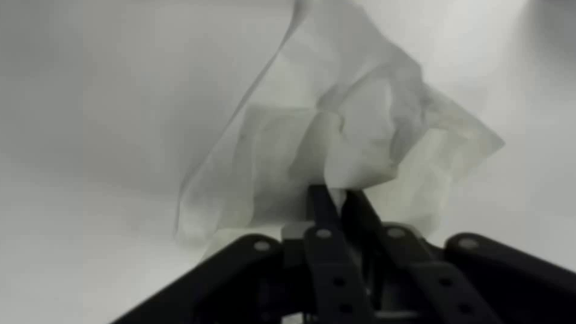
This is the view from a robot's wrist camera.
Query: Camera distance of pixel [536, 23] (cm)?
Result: 16 cm
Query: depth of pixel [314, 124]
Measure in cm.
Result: 15 cm
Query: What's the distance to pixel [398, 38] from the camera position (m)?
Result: 0.15 m
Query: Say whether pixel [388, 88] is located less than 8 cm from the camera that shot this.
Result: No
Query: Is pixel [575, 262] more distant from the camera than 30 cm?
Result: No
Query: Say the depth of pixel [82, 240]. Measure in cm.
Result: 17 cm
